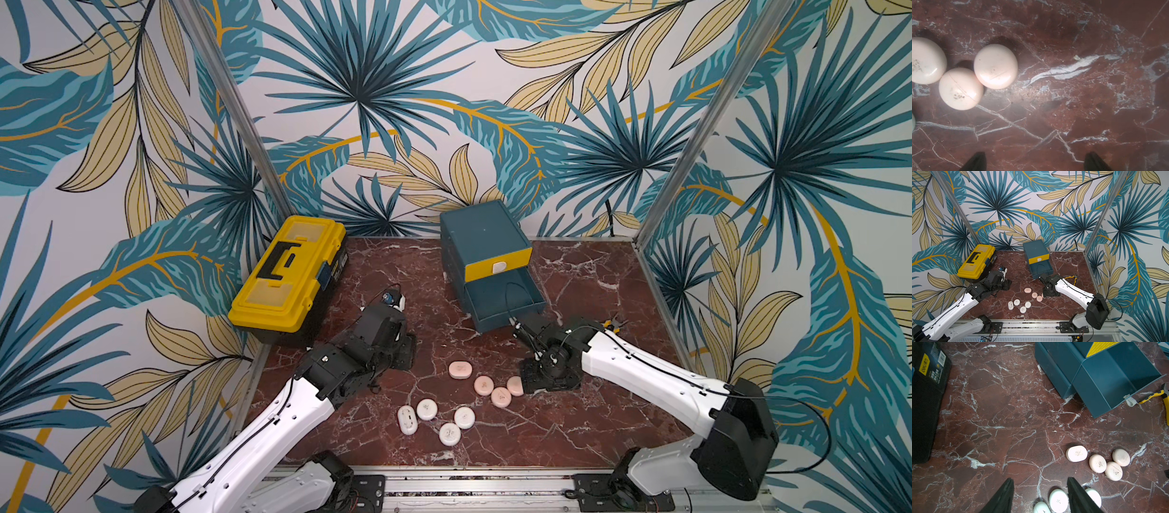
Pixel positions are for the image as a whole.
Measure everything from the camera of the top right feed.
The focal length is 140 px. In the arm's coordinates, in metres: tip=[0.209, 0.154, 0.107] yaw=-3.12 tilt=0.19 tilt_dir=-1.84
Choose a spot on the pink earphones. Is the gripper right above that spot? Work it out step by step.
Pink earphones: pixel (996, 65)
Going straight down, the gripper lands at: (1031, 95)
Gap right in the image: about -0.038 m
Gap up in the image: about 0.044 m
Image right, in the arm's axes = (cos(yaw), sin(yaw)) = (cos(-3.12), sin(-3.12)) = (-1.000, -0.022)
Image up, in the arm's axes = (-sin(yaw), cos(yaw)) = (0.022, -1.000)
Move = gap right * image right + gap up * image up = -0.038 * (-1.000, -0.022) + 0.044 * (0.022, -1.000) = (0.039, -0.043) m
New position = tip + move = (0.209, 0.154) + (0.039, -0.043) = (0.248, 0.111) m
Length of the move = sqrt(0.039^2 + (-0.043)^2) = 0.058 m
Lined up (within 0.02 m)? 0.058 >= 0.02, so no
